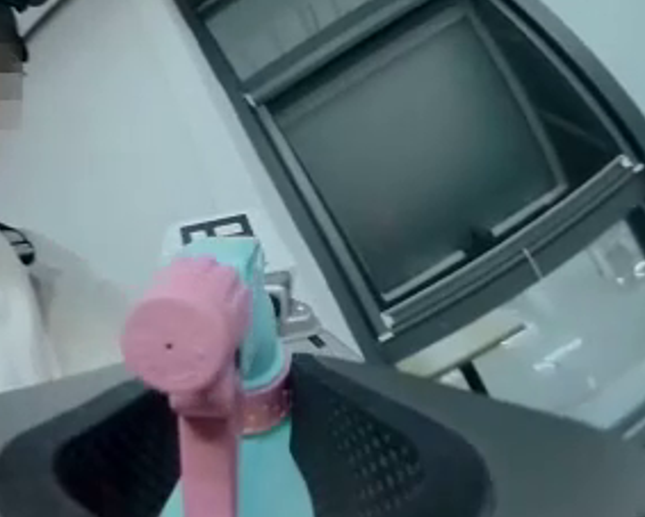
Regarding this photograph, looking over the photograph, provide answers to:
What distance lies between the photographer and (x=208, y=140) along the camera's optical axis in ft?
2.412

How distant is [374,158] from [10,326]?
42.37 inches

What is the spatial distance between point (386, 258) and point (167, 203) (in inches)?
29.02

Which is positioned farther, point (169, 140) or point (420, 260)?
point (420, 260)

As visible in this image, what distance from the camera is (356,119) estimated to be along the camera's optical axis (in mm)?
1107

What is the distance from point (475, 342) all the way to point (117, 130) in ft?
5.430

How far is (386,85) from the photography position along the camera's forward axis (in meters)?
1.082

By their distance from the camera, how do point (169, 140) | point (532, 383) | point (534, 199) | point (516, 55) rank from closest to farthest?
point (169, 140), point (516, 55), point (534, 199), point (532, 383)

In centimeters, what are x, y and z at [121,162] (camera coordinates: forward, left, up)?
(79.0, 53.2, 24.5)

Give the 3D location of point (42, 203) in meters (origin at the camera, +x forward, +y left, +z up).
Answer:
(0.837, 0.862, 0.140)

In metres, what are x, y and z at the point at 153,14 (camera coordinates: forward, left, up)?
(0.828, 0.513, 0.772)

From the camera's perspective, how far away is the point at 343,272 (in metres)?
0.904

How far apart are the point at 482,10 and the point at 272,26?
2.594ft

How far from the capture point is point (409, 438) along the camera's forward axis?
0.067 meters

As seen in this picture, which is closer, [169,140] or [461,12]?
[169,140]

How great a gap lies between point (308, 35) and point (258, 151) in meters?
0.609

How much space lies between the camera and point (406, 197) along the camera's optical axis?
1149mm

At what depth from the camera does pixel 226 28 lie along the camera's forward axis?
3.943 feet

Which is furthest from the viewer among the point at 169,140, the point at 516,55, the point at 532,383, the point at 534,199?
the point at 532,383

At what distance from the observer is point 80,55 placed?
873 mm

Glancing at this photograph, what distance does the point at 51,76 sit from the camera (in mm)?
895

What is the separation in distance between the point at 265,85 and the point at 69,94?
2.243 ft
